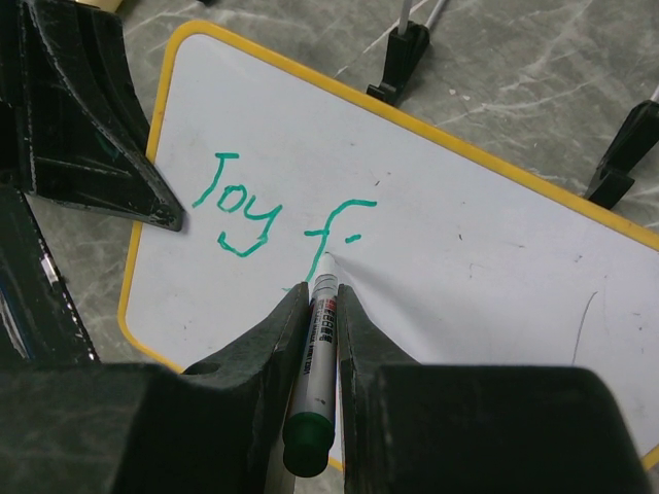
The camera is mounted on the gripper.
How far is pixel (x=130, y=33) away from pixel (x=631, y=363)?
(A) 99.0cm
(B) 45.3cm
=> (B)
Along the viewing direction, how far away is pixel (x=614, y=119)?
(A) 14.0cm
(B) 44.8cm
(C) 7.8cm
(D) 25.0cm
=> (D)
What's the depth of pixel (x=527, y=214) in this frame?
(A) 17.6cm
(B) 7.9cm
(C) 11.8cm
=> (A)
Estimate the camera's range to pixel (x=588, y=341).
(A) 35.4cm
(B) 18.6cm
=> (B)
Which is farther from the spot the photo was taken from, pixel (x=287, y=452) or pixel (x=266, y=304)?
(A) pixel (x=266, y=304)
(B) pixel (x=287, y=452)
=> (A)
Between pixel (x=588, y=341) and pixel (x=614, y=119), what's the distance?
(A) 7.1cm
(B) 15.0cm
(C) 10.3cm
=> (B)
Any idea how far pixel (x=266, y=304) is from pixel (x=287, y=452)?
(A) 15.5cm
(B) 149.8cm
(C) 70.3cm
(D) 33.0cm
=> (A)
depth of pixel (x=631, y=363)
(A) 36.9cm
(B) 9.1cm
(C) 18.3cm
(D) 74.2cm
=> (C)
